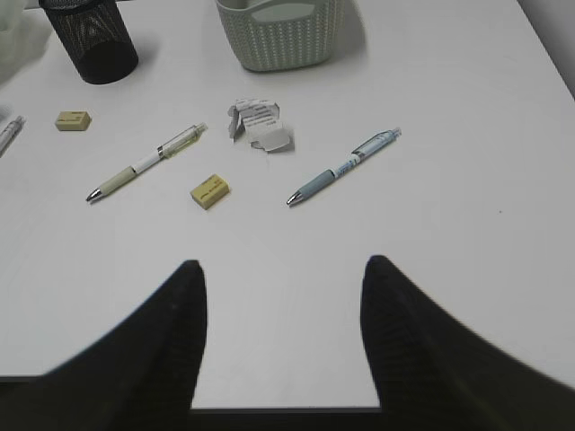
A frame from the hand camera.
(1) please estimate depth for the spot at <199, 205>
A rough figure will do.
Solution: About 42 centimetres.
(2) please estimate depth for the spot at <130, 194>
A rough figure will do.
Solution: About 44 centimetres.
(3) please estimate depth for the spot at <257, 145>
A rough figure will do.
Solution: About 46 centimetres.
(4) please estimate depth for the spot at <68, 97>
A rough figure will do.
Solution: About 54 centimetres.
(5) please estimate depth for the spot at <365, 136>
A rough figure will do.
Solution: About 46 centimetres.
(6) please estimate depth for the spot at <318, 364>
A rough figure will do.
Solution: About 32 centimetres.
